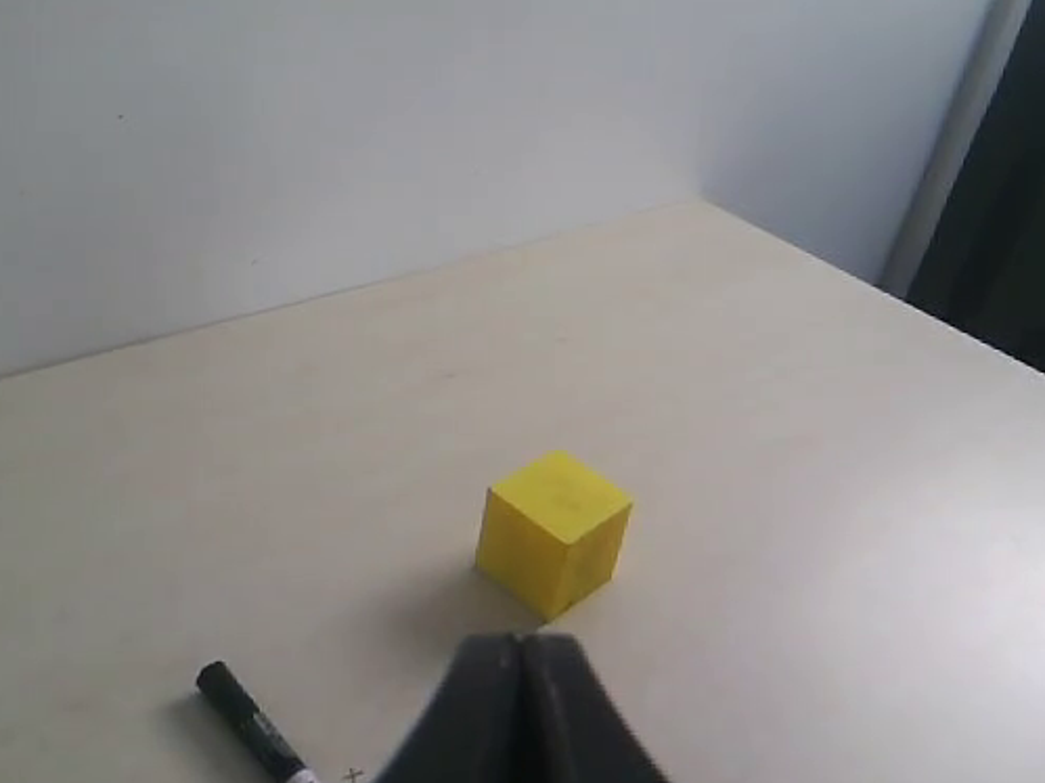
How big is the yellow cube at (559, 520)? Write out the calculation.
Real size ≈ 8.0 cm
Edges: (508, 589), (595, 474)
Apparent size = √((595 − 508)² + (589 − 474)²) = 144 px
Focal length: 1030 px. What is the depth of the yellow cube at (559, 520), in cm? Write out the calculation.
Distance from the camera = focal length × real size ÷ apparent size = 1030 × 8.0 ÷ 144 = 57.2 cm
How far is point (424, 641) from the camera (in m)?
0.533
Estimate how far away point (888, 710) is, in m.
0.537
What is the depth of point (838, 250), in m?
1.314
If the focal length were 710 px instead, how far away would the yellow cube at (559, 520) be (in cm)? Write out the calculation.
Distance from the camera = focal length × real size ÷ apparent size = 710 × 8.0 ÷ 144 = 39.4 cm
